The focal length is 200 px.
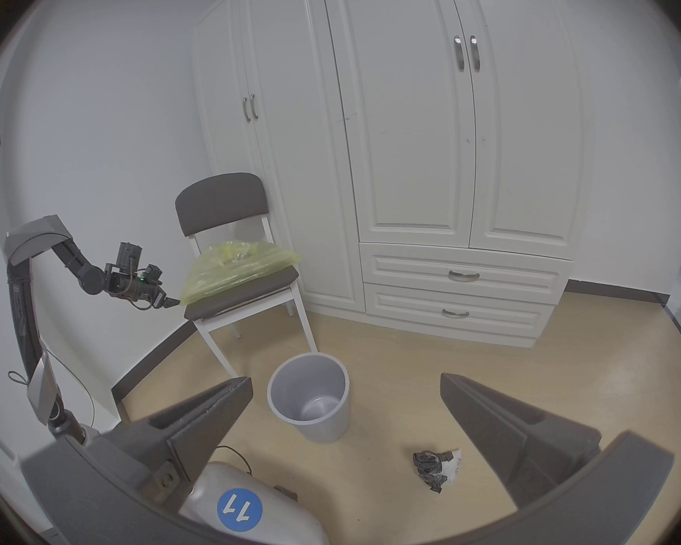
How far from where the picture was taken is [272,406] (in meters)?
0.449

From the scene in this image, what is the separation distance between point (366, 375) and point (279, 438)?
401 mm

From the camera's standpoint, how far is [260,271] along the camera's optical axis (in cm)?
62.7

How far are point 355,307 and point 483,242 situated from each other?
2.044ft

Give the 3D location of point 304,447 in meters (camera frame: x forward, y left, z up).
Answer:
(0.529, 0.119, -0.568)

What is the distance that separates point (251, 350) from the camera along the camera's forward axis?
3.106 ft

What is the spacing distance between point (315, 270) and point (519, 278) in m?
0.844

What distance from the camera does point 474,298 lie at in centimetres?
68.5

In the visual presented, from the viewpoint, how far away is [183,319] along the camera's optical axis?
41.36 inches

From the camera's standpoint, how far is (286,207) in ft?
2.803

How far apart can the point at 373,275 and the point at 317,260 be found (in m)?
0.271

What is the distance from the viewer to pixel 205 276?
587mm

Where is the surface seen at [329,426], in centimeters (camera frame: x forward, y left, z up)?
(44.8, 3.0, -39.5)

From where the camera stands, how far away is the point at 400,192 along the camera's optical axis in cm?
63.0

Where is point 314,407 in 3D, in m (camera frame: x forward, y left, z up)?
(0.654, 0.094, -0.487)

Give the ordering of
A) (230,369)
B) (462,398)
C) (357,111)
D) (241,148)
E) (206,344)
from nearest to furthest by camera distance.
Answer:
(462,398) < (357,111) < (230,369) < (241,148) < (206,344)

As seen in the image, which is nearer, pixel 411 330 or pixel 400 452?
pixel 400 452

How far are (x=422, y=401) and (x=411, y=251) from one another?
21.26 inches

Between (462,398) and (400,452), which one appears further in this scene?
(400,452)

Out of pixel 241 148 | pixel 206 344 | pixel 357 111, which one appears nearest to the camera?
pixel 357 111

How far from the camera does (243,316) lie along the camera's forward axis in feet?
2.027

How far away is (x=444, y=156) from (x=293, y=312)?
104.5 centimetres

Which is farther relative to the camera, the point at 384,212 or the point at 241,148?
the point at 241,148
